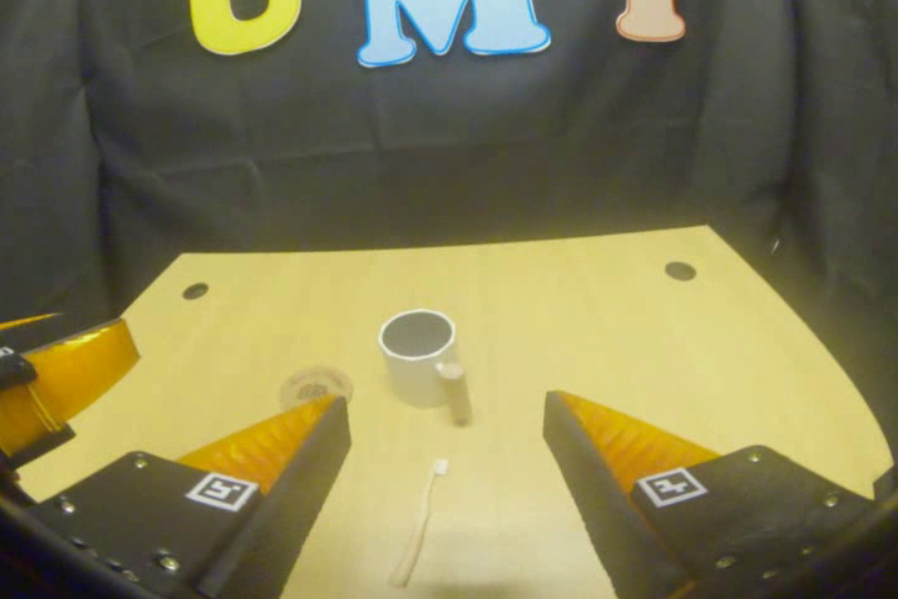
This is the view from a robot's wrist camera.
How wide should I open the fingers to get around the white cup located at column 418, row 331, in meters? about 0.065 meters
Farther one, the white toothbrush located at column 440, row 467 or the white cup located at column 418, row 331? the white cup
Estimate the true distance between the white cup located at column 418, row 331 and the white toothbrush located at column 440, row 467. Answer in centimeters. about 16.1 centimeters
